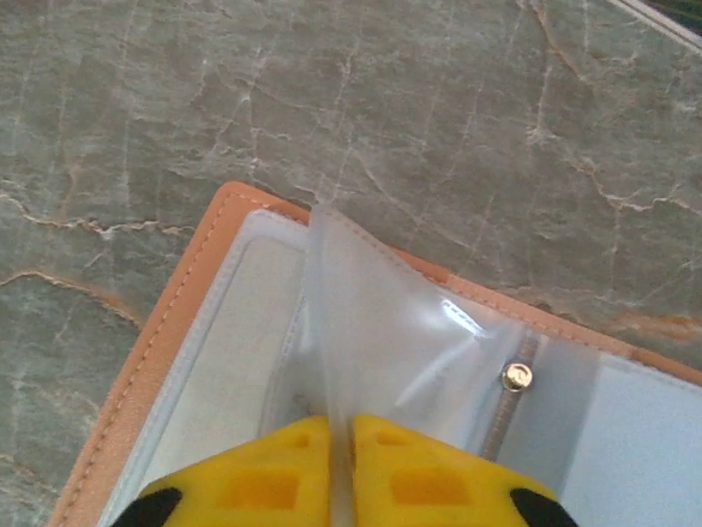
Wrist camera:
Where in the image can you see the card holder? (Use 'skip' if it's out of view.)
x=166, y=327

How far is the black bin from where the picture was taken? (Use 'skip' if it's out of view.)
skip

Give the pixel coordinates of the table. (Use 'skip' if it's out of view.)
x=436, y=99

